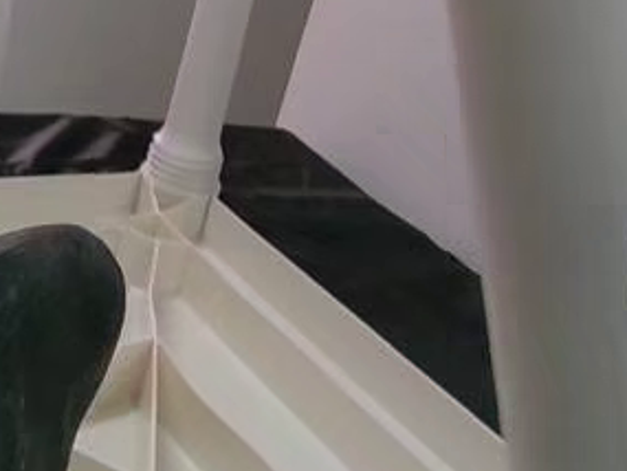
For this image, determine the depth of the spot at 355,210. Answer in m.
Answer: Roughly 0.799 m from the viewpoint.
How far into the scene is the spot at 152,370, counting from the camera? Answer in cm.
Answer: Depth: 44.4 cm.
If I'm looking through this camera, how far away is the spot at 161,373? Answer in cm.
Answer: I'd say 44.6 cm.
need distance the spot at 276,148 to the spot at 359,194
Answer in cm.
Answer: Roughly 9.8 cm in a straight line.
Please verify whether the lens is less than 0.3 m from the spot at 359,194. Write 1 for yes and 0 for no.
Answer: 0
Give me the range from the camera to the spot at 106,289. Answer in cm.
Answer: The camera is 10.1 cm from the spot at 106,289.
